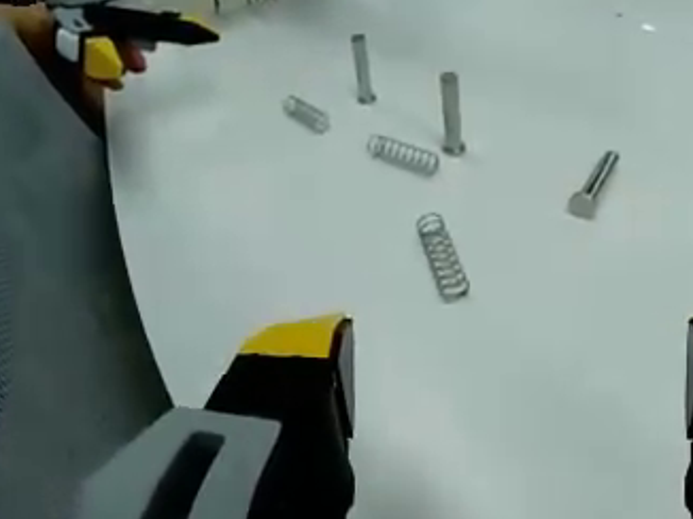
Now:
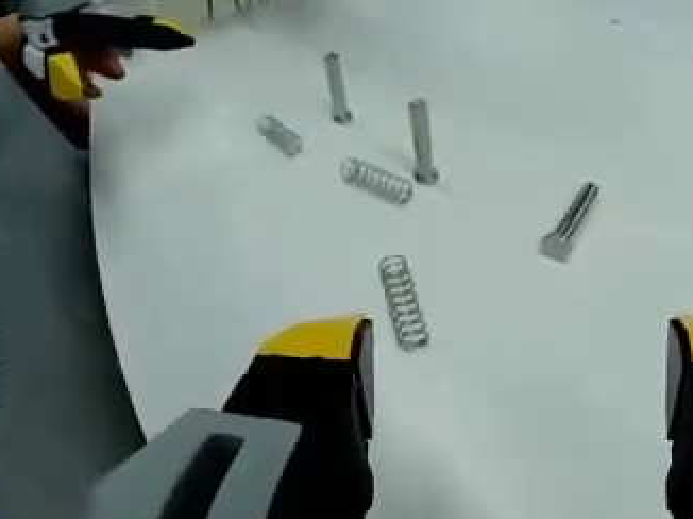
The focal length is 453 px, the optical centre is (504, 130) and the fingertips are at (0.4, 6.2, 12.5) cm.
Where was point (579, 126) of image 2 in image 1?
[594, 105]
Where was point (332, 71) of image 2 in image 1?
[358, 53]
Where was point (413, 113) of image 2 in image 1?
[444, 87]
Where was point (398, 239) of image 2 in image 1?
[430, 206]
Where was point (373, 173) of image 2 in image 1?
[399, 148]
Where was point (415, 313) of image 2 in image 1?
[455, 266]
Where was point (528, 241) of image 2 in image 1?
[556, 201]
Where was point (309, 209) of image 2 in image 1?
[336, 184]
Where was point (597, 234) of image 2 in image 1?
[620, 196]
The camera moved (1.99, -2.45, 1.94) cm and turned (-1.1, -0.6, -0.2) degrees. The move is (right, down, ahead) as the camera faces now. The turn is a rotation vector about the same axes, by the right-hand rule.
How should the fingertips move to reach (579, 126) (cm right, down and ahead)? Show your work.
Same point in image 1: (594, 105)
Lens distortion: small
With the camera's turn undone = (594, 105) rotated by (1.1, 0.6, 0.2) degrees = (599, 97)
Shift in y = 97 - 126 = -29 px
Pixels from centre = 97 - 130 = -33 px
Depth = (focal length * move down - pixels from centre * move ahead) / shift = (453 * (-2.45) - (-33) * 1.94) / (-29) = (-1109.85 - (-64.02)) / (-29) = -1045.83 / (-29) = 36.1 cm
Right of the camera = (x - centre x) * depth / focal length = (579 - 504) * 36.1 / 453 = 6.0 cm
Down from the camera = (y - centre y) * depth / focal length = (126 - 130) * 36.1 / 453 = -0.3 cm
Offset = (right, down, depth) - fingertips = (6.0, -0.3, 36.1) - (0.4, 6.2, 12.5) = (5.6, -6.5, 23.6) cm
Is that point where the fingertips would close? no
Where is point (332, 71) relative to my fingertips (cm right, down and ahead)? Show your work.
Same point in image 1: (358, 53)
Lens distortion: too large to triangulate
Depth ≈ 32.6 cm
Right of the camera ≈ -13.1 cm
Down from the camera ≈ -4.5 cm
Offset = (right, down, depth) - fingertips = (-13.1, -4.5, 32.6) - (0.4, 6.2, 12.5) = (-13.5, -10.7, 20.1) cm
Is that point where the fingertips would close? no
